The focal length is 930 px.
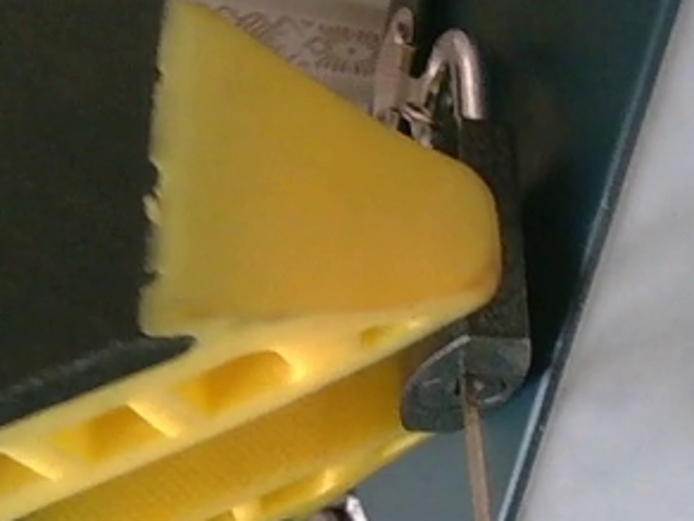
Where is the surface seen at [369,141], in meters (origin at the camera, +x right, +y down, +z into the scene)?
(0.002, -0.012, 0.093)

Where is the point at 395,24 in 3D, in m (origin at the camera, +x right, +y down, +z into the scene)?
(0.008, -0.038, 0.154)

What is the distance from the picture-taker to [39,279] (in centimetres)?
7.5

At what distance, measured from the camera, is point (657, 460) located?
0.382 ft

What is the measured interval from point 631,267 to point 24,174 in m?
0.063

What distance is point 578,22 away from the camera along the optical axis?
0.346 ft

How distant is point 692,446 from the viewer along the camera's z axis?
11.6 cm

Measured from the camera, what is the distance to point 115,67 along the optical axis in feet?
0.277

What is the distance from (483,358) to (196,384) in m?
0.031

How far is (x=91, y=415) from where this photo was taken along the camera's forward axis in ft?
0.255

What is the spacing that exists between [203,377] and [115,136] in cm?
2.2

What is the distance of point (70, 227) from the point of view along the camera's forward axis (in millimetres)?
77

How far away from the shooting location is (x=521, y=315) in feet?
0.326

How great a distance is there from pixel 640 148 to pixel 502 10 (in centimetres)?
3.7

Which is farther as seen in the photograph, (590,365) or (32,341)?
(590,365)

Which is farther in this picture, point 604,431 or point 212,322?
point 604,431

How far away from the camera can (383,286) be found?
87mm

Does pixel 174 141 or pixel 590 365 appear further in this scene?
pixel 590 365

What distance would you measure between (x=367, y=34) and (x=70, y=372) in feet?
2.034

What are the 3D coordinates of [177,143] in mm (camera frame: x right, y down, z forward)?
(-14, -10, 81)
